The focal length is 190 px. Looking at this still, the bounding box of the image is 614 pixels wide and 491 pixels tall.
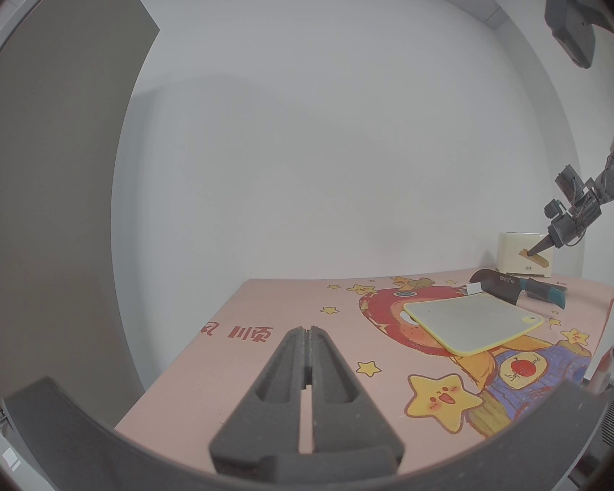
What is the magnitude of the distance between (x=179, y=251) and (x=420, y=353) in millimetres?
714

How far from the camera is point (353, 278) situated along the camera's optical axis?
0.62 m

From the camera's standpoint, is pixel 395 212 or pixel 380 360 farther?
pixel 395 212

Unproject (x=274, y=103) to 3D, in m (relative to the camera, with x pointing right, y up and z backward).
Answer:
(-0.112, 0.498, -0.552)

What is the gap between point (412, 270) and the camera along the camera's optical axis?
645 millimetres

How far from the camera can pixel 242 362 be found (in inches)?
8.37

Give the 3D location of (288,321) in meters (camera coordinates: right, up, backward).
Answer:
(-0.034, -0.141, -0.335)

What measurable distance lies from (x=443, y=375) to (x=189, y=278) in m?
0.71

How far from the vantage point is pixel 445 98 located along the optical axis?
58.2 centimetres

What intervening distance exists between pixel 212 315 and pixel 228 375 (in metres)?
0.49

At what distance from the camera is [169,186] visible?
0.56m

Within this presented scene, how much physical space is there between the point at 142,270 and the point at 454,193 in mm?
1275

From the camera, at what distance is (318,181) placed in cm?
59.2

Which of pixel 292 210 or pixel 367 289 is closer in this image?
pixel 367 289

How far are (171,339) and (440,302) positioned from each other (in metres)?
0.91

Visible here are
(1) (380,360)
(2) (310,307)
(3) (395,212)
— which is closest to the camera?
(1) (380,360)

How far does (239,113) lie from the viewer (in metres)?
0.55

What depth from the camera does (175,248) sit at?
0.58 m

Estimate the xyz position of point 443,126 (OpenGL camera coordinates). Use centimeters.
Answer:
(58.0, 49.2, -60.0)

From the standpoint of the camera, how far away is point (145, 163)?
535mm

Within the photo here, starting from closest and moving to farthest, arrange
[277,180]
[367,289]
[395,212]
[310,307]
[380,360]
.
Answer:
[380,360] < [310,307] < [367,289] < [277,180] < [395,212]

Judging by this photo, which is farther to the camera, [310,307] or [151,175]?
[151,175]

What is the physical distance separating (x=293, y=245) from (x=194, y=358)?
441mm
